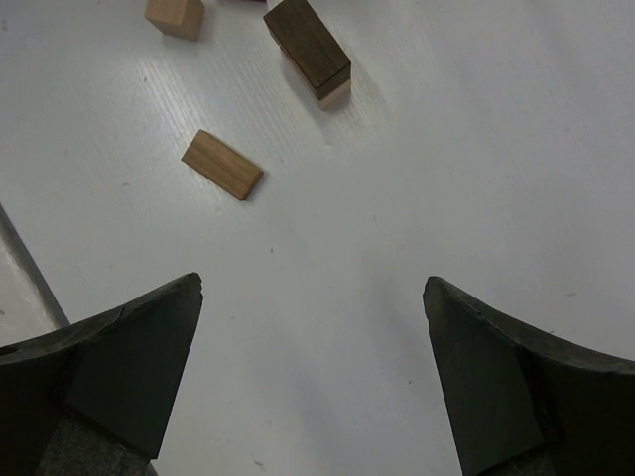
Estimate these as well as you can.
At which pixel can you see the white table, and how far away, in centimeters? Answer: <476, 149>, 31.2 cm
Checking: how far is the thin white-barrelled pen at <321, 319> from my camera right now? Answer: There isn't a thin white-barrelled pen in this view.
